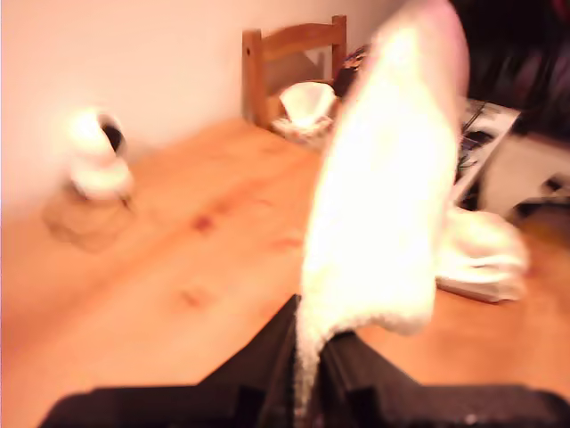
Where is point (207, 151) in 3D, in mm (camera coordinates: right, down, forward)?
(-166, -134, 765)

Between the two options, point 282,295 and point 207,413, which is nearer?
point 207,413

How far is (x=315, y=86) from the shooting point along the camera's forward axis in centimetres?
91.6

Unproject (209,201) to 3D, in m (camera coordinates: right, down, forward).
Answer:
(-0.135, -0.031, 0.642)

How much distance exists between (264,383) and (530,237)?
2.255ft

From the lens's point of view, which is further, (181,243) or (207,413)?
(181,243)

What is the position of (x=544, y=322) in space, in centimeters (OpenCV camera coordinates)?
(31.5, 12.7, 51.1)

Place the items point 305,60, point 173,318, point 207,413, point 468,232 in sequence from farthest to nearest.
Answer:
point 305,60, point 468,232, point 173,318, point 207,413

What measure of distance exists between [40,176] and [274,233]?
35.9cm

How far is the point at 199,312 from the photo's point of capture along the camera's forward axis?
47.5cm

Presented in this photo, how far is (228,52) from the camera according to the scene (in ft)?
2.635

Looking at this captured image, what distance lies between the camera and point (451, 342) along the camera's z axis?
473 mm

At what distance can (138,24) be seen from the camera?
625 mm

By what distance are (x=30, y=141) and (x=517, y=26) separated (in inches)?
23.92

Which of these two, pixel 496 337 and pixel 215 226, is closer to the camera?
pixel 496 337

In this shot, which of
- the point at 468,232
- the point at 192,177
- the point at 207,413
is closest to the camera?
the point at 207,413

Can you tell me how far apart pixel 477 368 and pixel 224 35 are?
0.700 metres

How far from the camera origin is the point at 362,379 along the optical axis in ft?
0.263

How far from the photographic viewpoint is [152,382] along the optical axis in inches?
15.90

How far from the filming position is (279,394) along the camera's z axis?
0.086 meters

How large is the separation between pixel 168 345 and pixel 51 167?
0.361 metres

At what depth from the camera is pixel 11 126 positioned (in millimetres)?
541

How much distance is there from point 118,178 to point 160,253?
163mm
